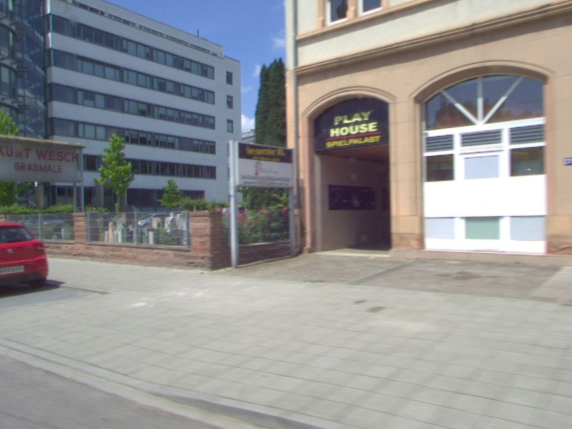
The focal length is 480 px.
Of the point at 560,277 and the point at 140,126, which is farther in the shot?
the point at 140,126

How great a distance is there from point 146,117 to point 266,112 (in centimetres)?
4414

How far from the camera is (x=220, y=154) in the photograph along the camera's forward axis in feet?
209

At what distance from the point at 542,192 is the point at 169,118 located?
2058 inches

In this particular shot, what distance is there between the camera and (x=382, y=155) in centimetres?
1378

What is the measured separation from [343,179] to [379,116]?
2.72 meters

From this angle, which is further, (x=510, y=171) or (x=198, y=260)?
(x=198, y=260)

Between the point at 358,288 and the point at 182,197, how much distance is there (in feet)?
144

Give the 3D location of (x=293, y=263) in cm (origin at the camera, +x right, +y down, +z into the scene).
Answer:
(19, 117, 1207)

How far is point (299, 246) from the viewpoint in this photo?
13.3 meters

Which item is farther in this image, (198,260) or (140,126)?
(140,126)

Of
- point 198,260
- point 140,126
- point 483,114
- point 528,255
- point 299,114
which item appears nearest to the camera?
point 528,255

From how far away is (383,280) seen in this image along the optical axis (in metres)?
8.77

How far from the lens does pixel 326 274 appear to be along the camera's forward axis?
992cm

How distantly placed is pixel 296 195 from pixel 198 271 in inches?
143

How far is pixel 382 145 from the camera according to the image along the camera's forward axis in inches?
474

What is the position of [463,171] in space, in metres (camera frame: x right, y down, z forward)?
(4.03, -0.93, 10.72)

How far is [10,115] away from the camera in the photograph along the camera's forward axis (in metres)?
37.9

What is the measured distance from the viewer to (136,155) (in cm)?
5358

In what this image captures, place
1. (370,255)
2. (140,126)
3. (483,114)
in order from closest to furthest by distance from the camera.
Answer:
(483,114)
(370,255)
(140,126)

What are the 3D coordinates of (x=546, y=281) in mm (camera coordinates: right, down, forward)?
(4381, 1083, 7842)

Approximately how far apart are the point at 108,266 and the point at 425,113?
9.01 meters

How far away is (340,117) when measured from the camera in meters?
12.8
